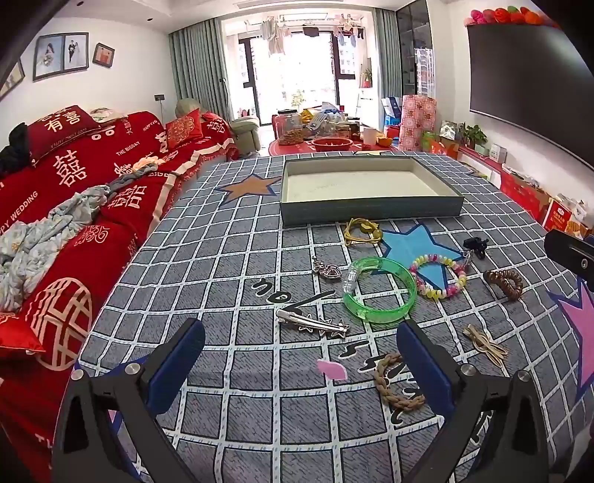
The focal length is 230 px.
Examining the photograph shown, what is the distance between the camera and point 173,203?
107.6 centimetres

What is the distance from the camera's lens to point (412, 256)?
0.801 feet

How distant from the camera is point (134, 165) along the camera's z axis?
114.7 cm

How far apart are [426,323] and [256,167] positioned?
1.717 ft

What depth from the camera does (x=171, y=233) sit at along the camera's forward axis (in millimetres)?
339

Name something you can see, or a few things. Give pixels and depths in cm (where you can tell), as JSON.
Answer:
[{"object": "silver pendant", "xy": [327, 269], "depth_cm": 23.7}, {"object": "silver star hair clip", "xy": [314, 323], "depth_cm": 18.5}, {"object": "checked grey tablecloth", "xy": [237, 260], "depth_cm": 26.6}, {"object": "red-covered sofa", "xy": [92, 178]}, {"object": "empty grey box tray", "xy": [371, 213], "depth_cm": 30.2}, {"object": "green bangle", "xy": [410, 293]}]

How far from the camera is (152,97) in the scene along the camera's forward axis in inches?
74.09

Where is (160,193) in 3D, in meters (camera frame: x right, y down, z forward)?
(-0.703, -0.308, 0.976)

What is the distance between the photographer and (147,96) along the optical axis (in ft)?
5.862

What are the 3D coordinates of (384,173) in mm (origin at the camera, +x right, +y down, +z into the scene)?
(180, -171, 441)

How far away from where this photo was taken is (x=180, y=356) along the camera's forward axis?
0.078 m

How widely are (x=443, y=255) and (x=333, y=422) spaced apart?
221 mm

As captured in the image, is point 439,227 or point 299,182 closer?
point 439,227

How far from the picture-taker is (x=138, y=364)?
61 mm

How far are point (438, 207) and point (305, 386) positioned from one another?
30.1 cm

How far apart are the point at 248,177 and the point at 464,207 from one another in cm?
44.7

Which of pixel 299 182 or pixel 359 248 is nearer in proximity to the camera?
pixel 359 248

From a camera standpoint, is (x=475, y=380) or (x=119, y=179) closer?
(x=475, y=380)
